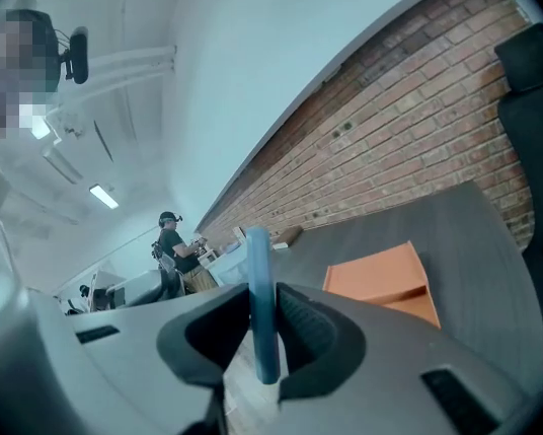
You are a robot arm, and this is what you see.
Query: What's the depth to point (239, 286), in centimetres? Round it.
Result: Close to 10 cm.
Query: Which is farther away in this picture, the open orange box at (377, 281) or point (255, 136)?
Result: It's point (255, 136).
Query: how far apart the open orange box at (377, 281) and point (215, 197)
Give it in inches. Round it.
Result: My estimate is 64 in.
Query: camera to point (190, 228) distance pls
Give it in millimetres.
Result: Close to 3764 mm.
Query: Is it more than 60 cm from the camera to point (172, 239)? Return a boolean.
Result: True
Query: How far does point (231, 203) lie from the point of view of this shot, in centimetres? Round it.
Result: Maybe 173 cm.
